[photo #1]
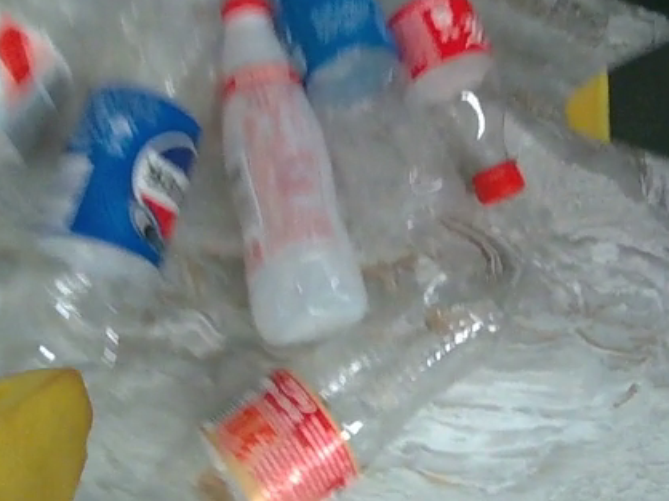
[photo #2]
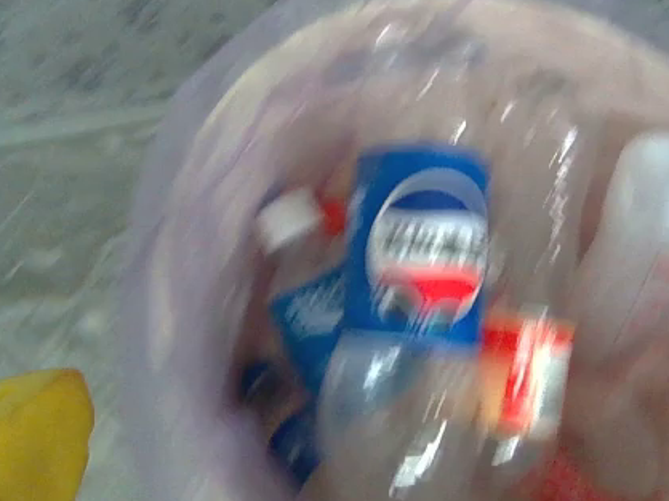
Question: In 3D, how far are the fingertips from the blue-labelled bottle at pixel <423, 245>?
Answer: 14.4 centimetres

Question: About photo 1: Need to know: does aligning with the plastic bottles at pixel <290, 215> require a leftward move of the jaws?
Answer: yep

